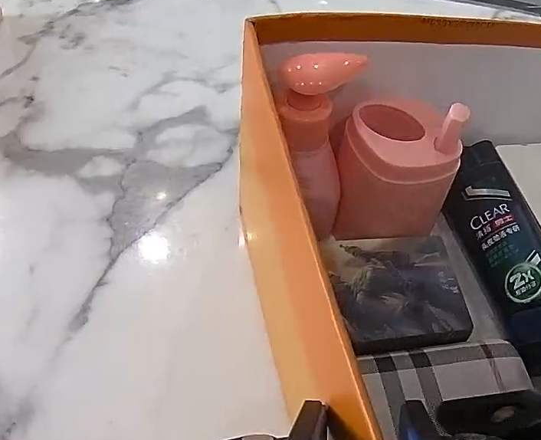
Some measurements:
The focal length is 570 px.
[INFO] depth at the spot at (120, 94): 15.3 in.
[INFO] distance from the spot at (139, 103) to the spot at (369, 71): 6.8 in.
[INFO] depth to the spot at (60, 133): 14.1 in.
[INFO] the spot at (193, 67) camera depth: 16.3 in.
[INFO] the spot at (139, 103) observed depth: 15.1 in.
